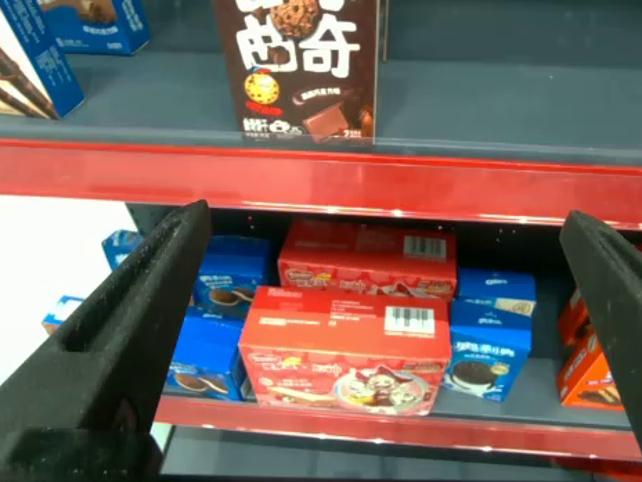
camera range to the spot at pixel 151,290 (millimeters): 95
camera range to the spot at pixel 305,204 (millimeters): 280
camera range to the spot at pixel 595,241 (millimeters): 106
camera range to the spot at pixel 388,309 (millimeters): 481
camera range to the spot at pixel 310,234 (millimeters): 562
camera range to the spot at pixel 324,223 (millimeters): 577
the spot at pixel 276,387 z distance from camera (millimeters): 511
